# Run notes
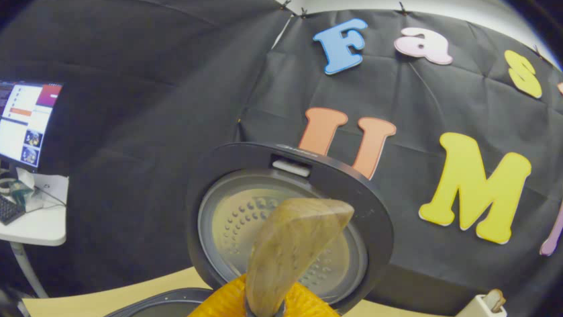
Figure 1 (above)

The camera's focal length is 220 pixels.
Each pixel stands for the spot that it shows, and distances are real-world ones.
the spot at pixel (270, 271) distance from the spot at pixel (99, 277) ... 121 cm
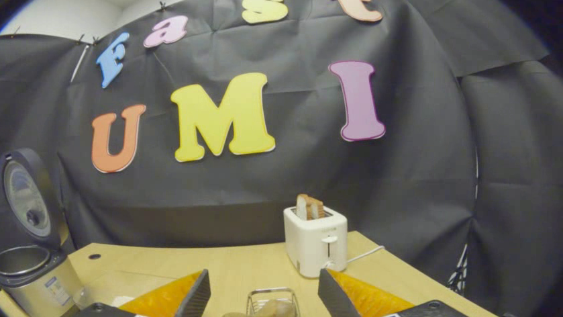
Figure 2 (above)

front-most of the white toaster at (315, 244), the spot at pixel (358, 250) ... the white toaster at (315, 244)
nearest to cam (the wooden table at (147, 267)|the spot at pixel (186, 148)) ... the wooden table at (147, 267)
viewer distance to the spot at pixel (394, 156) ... 67 cm
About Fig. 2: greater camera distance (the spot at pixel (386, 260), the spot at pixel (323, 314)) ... the spot at pixel (386, 260)
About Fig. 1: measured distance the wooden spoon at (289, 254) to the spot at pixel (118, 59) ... 114 cm
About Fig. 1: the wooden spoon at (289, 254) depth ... 8 cm
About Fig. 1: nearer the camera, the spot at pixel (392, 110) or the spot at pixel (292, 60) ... the spot at pixel (392, 110)
